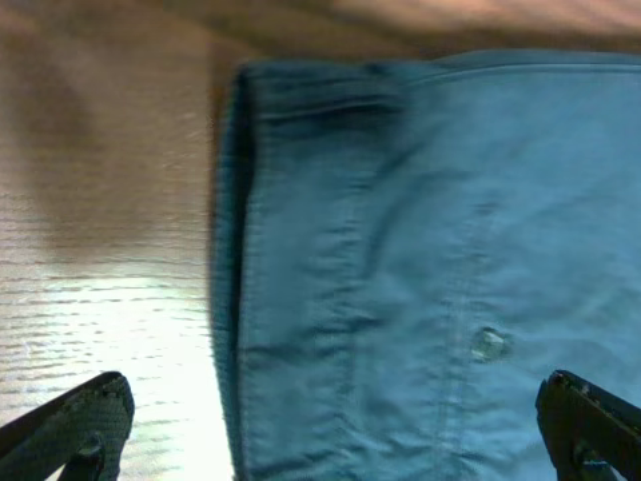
Ranking the button near 486,344 and the spot at 263,259 by depth, the farther comes out as the button near 486,344.
The distance from the button near 486,344 to the spot at 148,324 is 160 mm.
From where the picture was taken, the spot at 148,324 is about 170 mm away.
In camera coordinates, the spot at 331,131 has a depth of 164 mm.
Measured in 3D, the distance from the spot at 458,405 to the spot at 230,354 is 118 mm.
